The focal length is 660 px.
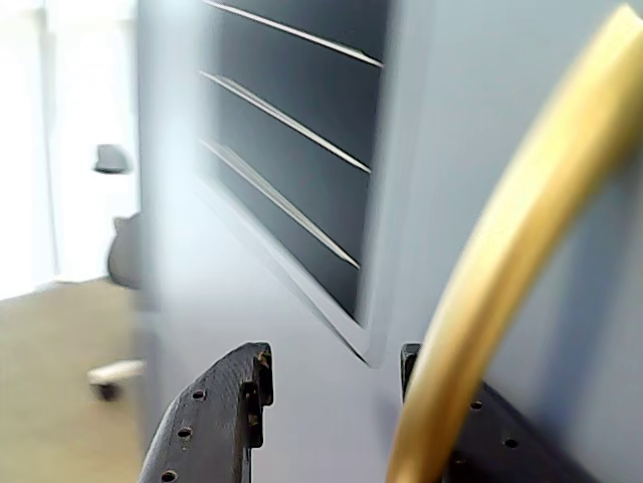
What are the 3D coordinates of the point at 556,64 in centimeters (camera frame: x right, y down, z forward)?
(3.4, -2.8, 10.4)

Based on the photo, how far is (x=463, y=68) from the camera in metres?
0.124

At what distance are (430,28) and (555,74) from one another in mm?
36

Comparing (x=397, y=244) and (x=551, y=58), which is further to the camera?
(x=397, y=244)

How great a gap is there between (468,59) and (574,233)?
3.9cm

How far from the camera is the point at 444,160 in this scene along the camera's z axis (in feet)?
0.437

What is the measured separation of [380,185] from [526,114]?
0.052 metres

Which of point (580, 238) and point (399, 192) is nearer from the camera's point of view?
point (580, 238)

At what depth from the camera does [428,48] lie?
0.437 feet

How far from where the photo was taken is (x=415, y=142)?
0.142 meters

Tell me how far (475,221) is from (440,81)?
0.097 feet

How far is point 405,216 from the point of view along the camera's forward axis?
5.86 inches

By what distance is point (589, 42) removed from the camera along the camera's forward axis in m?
0.099

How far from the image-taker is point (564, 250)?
0.110m

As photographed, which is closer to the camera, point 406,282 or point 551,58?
point 551,58

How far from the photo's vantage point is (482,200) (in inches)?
4.84

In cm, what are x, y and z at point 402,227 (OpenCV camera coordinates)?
(1.3, -0.2, 15.0)
